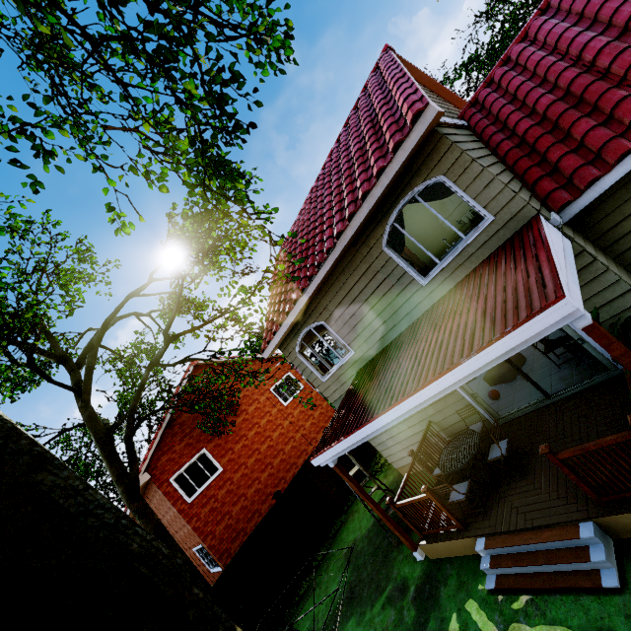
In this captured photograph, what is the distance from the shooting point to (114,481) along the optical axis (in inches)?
447

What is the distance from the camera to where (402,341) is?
24.7 ft

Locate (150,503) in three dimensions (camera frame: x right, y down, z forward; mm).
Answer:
(-8490, 9655, 16219)

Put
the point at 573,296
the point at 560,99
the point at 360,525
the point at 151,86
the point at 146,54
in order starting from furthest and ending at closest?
the point at 360,525 → the point at 151,86 → the point at 560,99 → the point at 573,296 → the point at 146,54

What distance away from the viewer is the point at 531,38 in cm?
736

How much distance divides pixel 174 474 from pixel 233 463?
2.75 metres

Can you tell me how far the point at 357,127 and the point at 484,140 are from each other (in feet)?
11.1

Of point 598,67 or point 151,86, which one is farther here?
point 151,86

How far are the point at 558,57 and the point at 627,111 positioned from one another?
2489 millimetres

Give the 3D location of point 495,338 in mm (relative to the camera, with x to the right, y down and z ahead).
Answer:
(2182, 281, 3826)

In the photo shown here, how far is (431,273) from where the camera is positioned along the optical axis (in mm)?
7148

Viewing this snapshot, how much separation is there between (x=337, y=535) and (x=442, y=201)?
455 inches

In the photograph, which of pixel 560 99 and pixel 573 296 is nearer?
pixel 573 296

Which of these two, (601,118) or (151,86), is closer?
(601,118)

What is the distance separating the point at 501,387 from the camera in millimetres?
9125

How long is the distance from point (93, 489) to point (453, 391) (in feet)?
27.4

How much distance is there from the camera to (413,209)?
9.71 meters

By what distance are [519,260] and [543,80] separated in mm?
4999

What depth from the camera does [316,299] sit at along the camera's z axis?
368 inches

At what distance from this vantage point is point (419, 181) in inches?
256

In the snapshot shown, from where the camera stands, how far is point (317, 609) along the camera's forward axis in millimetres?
8531

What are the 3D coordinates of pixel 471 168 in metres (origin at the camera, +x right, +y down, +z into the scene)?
(2.93, -2.77, 5.92)

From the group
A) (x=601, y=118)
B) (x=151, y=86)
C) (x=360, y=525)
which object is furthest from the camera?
(x=360, y=525)
